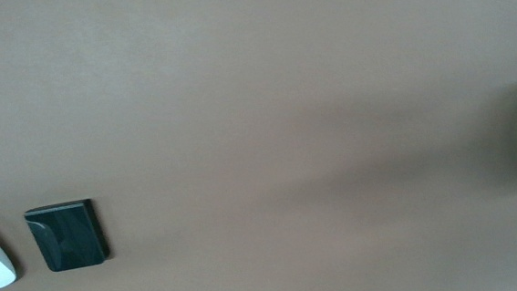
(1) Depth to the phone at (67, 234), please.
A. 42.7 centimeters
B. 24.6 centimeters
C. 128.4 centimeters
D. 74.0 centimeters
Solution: A. 42.7 centimeters
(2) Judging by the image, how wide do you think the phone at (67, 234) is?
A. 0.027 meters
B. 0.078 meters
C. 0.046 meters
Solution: B. 0.078 meters
